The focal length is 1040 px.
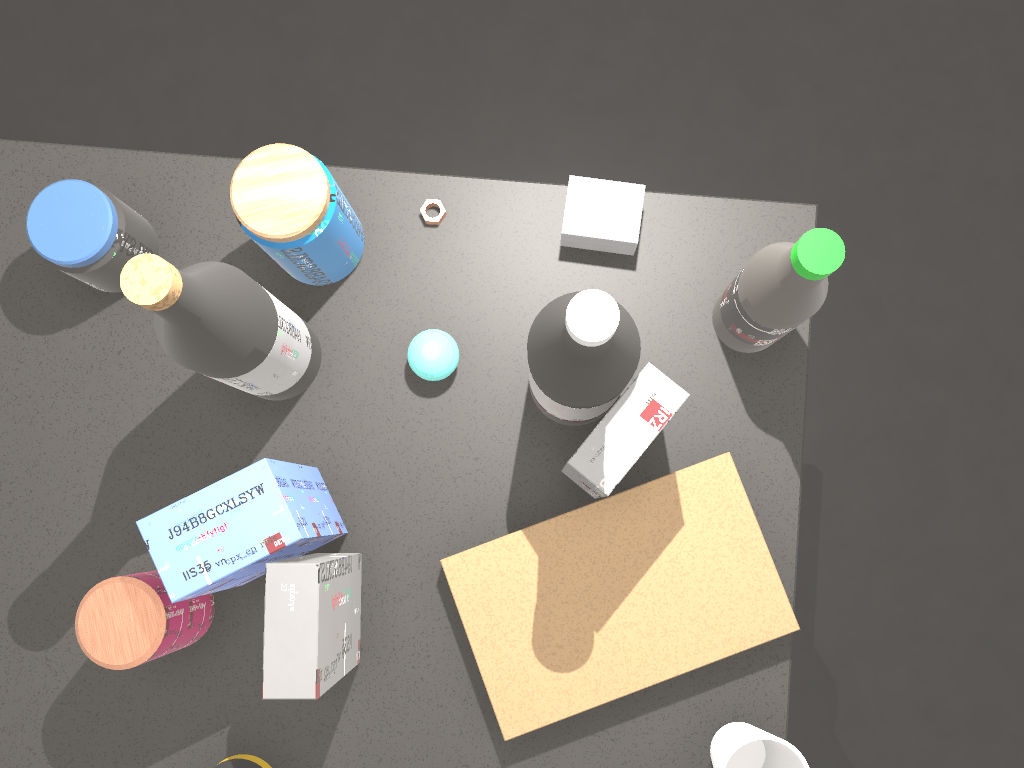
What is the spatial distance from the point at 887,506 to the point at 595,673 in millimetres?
1010

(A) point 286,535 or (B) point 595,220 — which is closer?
(A) point 286,535

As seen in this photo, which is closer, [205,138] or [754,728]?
[754,728]

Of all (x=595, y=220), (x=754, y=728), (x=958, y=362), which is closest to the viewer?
(x=754, y=728)

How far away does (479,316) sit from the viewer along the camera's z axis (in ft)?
2.923

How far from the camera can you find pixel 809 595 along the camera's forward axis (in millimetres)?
1663

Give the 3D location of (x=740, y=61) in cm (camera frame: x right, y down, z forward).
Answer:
(38.7, -54.6, 177.0)

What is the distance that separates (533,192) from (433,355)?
0.174 metres

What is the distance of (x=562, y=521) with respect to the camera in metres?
0.836

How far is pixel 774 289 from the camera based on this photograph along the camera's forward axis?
717 millimetres

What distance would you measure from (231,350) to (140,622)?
0.709ft

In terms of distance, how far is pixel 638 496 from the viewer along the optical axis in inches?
32.97

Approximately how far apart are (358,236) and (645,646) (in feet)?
1.329

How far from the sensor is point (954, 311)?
1.711 meters

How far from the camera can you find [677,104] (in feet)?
5.788

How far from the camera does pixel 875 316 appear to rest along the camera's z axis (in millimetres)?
1713

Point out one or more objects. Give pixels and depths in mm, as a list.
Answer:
- jar [297,213]: 749 mm

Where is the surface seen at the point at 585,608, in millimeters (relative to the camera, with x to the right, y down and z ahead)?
(58, 178, 828)
